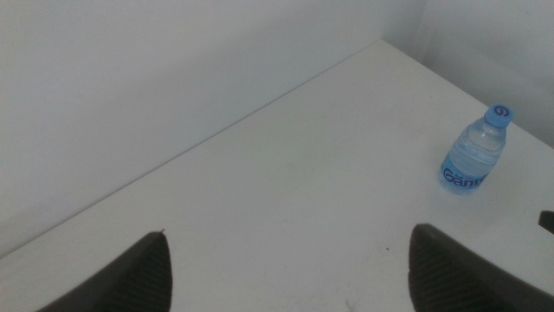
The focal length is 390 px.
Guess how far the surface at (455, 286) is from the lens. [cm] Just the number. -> 9.2
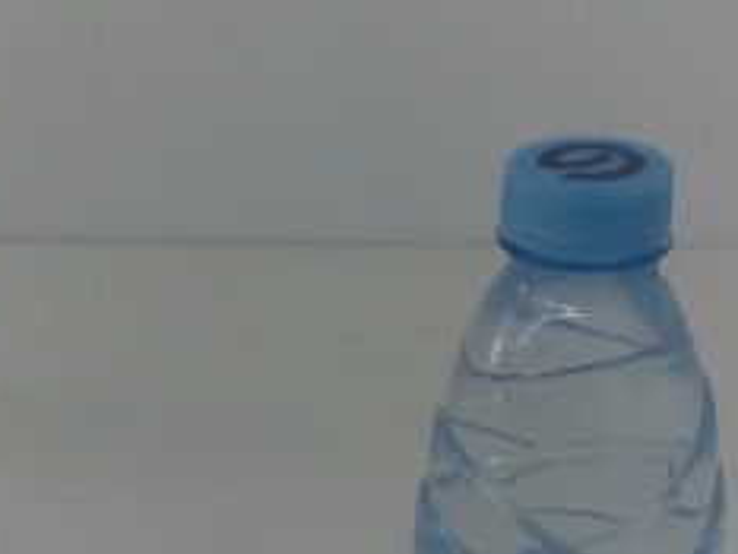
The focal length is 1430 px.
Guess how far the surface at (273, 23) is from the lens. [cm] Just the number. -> 61.4
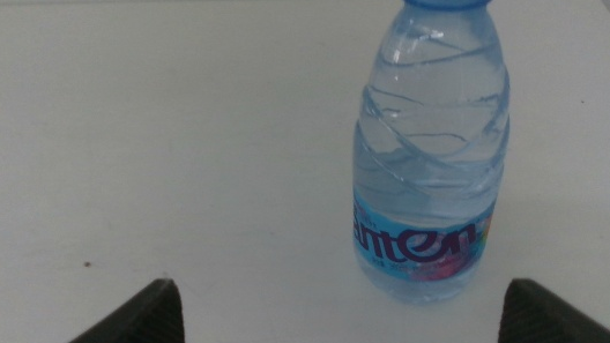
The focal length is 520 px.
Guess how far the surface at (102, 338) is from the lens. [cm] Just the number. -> 8.8
